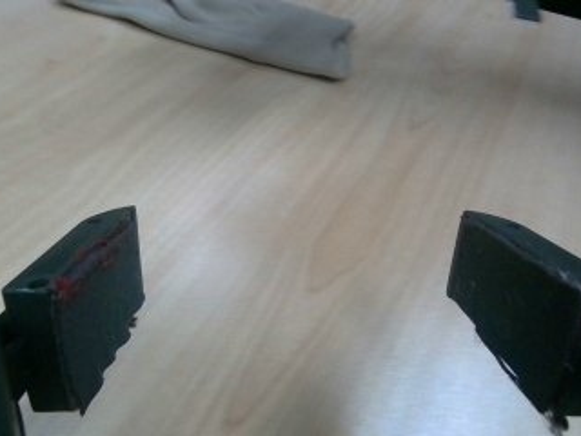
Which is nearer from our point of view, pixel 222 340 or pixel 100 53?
pixel 222 340

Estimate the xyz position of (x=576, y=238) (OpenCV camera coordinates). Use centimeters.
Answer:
(13.3, 1.0, 19.4)

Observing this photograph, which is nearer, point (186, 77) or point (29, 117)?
point (29, 117)

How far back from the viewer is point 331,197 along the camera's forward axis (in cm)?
19.5

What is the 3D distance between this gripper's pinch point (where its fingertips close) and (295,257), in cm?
5.7

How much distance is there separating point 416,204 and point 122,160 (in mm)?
149

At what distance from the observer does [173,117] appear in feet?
0.731

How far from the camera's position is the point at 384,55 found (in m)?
0.291

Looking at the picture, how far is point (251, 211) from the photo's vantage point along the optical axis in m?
0.183

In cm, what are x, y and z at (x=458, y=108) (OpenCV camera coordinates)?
(10.5, -6.9, 25.6)

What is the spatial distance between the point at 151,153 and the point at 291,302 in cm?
10.9

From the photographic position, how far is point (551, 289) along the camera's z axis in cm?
7.4

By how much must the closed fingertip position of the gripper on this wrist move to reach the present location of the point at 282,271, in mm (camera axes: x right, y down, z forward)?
(-4, 15, 51)

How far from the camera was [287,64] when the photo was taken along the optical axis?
26.4cm

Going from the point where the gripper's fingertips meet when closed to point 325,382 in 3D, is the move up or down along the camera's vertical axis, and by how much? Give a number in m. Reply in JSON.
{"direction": "down", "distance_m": 0.050}

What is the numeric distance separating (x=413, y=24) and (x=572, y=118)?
0.141 metres

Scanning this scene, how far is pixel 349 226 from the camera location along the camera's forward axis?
18.4 centimetres

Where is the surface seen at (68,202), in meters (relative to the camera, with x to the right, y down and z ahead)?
(-0.103, -0.007, 0.175)

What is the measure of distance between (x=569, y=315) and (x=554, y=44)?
34.1cm

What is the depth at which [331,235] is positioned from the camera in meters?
0.179

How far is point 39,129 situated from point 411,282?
20.5 centimetres

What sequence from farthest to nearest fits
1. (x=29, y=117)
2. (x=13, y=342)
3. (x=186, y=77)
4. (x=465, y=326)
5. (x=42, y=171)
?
(x=186, y=77), (x=29, y=117), (x=42, y=171), (x=465, y=326), (x=13, y=342)

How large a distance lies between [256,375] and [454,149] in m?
0.166

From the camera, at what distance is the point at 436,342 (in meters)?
0.152

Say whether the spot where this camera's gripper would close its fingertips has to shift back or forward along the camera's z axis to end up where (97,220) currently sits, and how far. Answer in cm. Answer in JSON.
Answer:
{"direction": "back", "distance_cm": 2.7}

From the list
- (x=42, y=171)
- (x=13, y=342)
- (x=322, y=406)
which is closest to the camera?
(x=13, y=342)

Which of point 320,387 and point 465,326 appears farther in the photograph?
point 465,326
